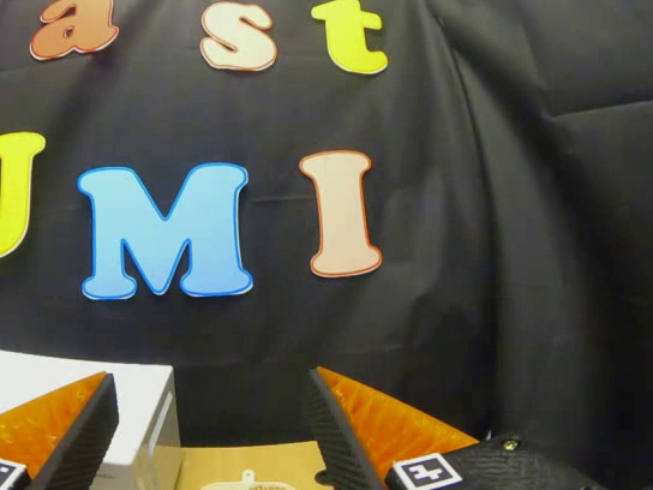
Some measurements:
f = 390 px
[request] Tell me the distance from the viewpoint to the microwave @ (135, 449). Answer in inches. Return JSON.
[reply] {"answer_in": 11.7}
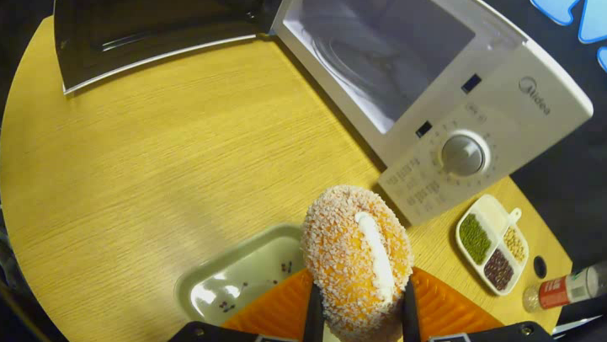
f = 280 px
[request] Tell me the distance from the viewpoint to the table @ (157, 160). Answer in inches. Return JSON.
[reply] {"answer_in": 9.9}
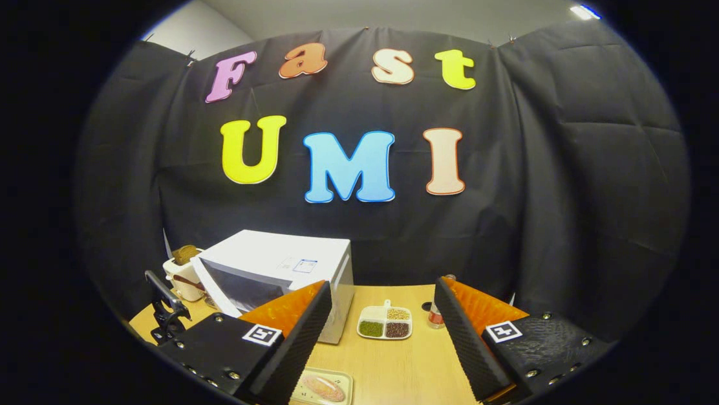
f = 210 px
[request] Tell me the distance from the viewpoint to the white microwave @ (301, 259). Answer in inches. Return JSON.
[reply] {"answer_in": 18.6}
